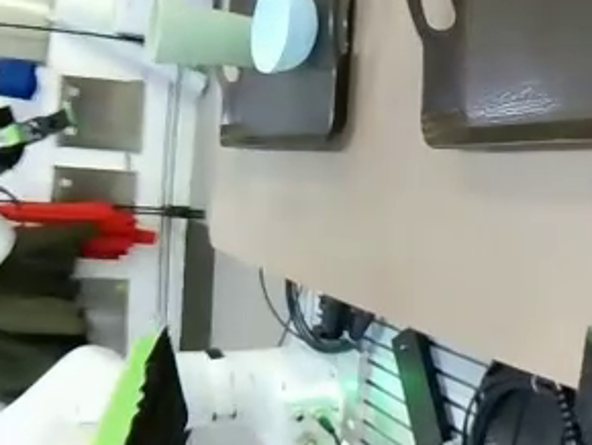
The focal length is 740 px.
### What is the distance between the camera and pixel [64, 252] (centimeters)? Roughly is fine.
413 centimeters

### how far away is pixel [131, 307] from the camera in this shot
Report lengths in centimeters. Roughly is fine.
447 centimeters

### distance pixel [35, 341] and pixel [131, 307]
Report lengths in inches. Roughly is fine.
26 inches

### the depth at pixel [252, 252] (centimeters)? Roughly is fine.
103 centimeters

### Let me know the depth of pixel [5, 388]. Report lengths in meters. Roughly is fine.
4.00 meters

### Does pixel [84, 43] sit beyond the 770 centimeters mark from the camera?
no

